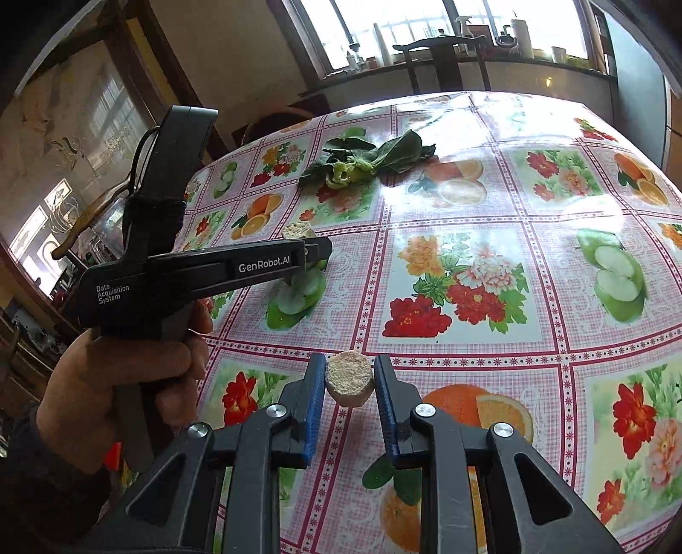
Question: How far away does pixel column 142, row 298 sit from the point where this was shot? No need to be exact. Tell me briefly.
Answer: It's about 86 millimeters away.

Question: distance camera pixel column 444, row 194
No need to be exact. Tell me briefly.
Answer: About 226 millimeters from the camera.

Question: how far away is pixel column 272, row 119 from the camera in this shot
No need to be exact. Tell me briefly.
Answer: 1432 millimeters, roughly.

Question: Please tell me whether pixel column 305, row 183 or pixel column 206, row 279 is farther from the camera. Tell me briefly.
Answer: Pixel column 305, row 183 lies farther out.

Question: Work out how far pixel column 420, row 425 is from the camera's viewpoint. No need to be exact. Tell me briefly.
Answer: About 74 millimeters from the camera.

